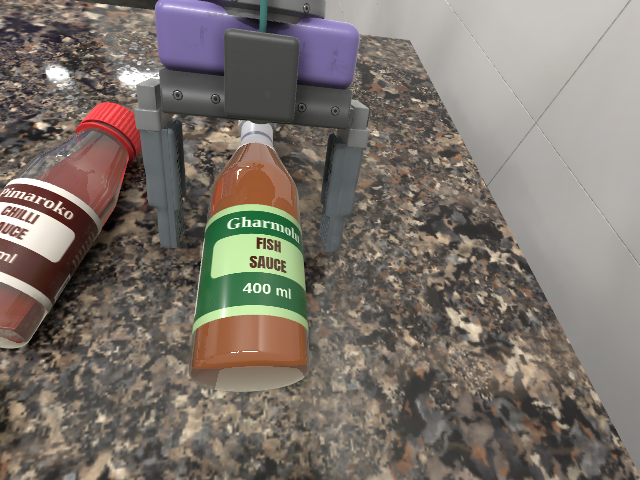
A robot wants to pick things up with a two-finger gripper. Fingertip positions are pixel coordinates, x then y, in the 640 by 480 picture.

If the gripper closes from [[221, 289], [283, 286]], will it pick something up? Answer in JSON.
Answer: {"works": false, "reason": "too_narrow"}

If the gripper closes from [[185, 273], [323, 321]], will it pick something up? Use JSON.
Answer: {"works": true}

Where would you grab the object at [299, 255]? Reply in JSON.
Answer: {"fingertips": [[177, 297], [321, 297]]}

